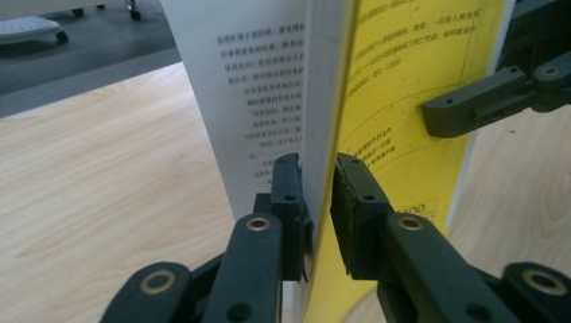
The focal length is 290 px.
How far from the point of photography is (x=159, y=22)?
1.790 m

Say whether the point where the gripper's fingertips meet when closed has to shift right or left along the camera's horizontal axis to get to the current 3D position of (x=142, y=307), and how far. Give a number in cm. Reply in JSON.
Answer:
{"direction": "left", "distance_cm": 3.5}

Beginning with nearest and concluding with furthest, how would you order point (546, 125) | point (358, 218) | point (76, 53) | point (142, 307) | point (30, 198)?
point (142, 307)
point (358, 218)
point (30, 198)
point (546, 125)
point (76, 53)

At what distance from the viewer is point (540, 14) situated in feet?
0.459

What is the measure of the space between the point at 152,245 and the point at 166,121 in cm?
15.6

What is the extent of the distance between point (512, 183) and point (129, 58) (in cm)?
165.4

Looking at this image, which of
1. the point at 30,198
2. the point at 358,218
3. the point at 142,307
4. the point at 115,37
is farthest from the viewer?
the point at 115,37

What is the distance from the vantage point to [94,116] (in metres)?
0.331

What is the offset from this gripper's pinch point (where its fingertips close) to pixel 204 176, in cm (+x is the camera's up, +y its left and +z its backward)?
(-0.8, 9.0, -17.4)

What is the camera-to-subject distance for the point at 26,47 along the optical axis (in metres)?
1.455

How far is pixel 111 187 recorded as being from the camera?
0.268 meters

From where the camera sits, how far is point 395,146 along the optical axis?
5.54 inches

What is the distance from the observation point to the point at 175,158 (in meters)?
0.300

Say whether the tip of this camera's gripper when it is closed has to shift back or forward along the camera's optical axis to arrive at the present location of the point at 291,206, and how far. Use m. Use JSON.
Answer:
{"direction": "back", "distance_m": 0.035}

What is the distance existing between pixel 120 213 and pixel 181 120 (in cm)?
13.0

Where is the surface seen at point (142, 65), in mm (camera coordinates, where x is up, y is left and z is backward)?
(481, 716, -1447)

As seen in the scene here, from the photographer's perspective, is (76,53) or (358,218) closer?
(358,218)

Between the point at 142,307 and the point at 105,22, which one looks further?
the point at 105,22

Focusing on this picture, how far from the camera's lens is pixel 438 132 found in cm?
13.1

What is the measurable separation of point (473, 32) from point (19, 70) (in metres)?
1.800

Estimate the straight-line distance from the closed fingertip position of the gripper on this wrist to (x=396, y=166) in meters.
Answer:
0.061

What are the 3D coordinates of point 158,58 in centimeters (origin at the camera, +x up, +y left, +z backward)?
(53.5, 66.1, -150.7)

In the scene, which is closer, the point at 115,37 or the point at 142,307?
the point at 142,307

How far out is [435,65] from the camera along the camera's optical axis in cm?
13.0

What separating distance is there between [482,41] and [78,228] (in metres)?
0.301

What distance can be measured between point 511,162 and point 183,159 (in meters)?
0.375

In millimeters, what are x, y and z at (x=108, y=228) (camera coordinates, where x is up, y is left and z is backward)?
(-55, 147, -241)
